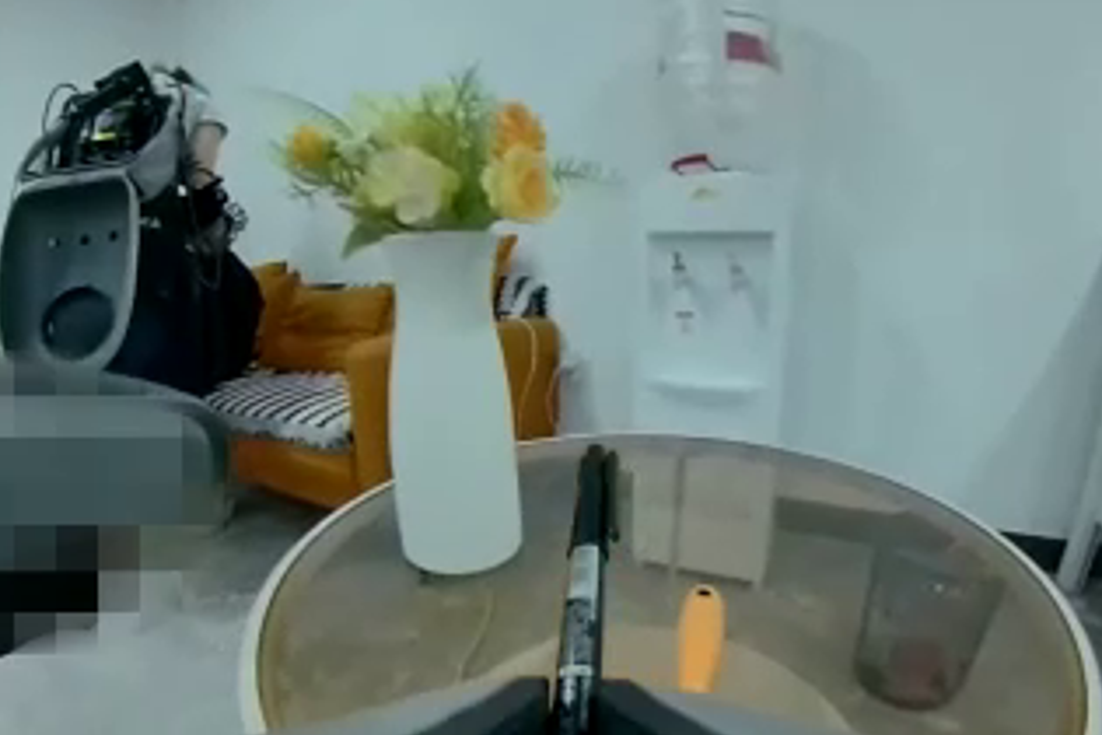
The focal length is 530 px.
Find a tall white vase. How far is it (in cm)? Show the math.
Position in the image: (446, 379)
Endpoints: (389, 408), (508, 398)
Span in pixels = √((508 − 389)² + (408 − 398)²) = 119 px
Actual span ≈ 8.3 cm
Depth = focal length × actual span / span in pixels = 530 × 8.3 / 119 = 37.0 cm
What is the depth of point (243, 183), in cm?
208.9
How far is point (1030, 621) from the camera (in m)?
0.300
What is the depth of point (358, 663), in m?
0.301
